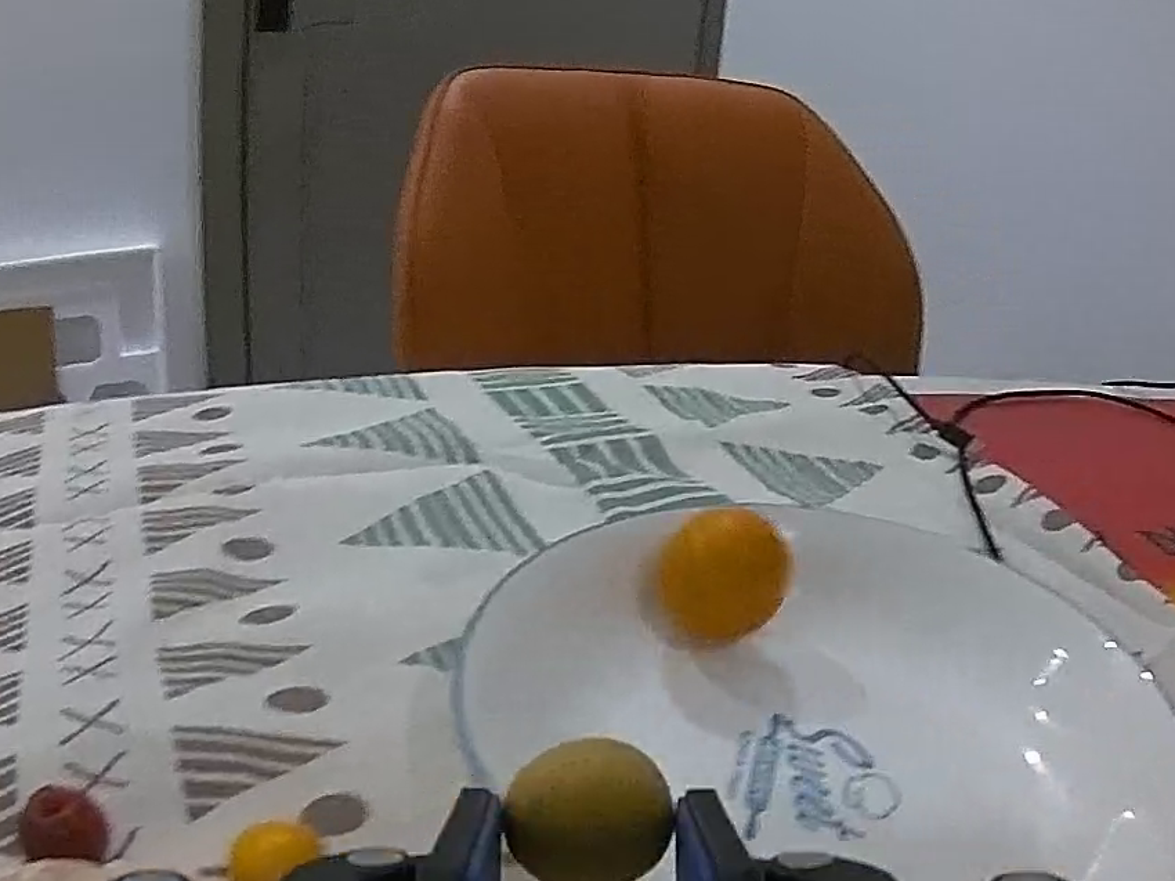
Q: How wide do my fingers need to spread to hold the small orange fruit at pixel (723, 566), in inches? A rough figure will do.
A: Roughly 2 inches
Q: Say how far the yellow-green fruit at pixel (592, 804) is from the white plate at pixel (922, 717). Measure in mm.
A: Roughly 207 millimetres
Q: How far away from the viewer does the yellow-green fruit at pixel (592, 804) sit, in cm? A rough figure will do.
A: Roughly 14 centimetres
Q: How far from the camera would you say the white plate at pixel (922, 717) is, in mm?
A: Roughly 321 millimetres
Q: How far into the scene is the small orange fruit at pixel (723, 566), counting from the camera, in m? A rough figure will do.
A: Roughly 0.32 metres
